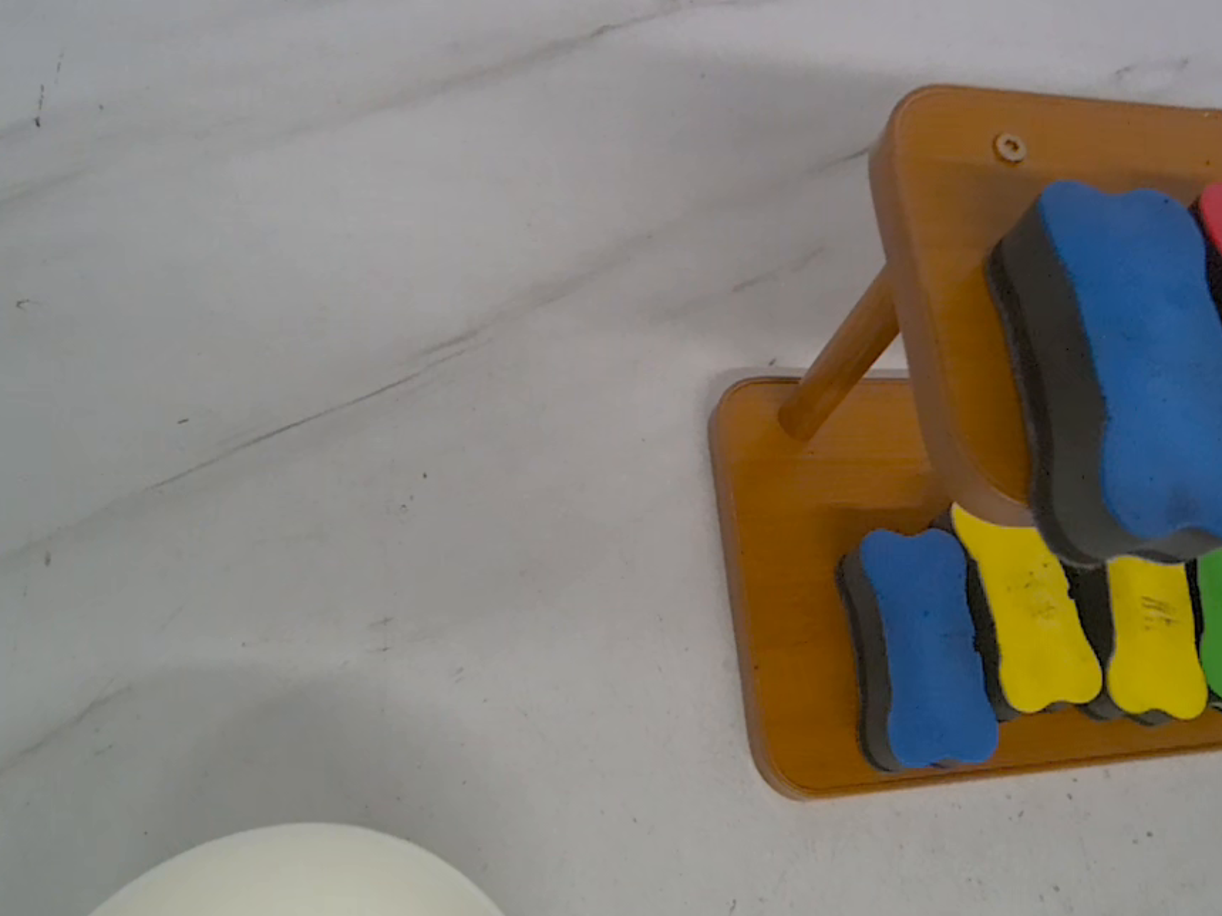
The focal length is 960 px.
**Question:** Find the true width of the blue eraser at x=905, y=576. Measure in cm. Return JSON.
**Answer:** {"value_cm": 3.7}

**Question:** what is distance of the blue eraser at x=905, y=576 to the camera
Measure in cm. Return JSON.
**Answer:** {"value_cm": 30.3}

